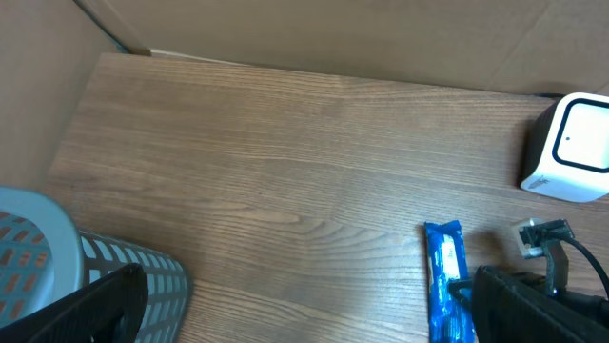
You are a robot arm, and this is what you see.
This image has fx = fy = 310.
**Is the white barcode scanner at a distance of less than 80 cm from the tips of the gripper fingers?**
yep

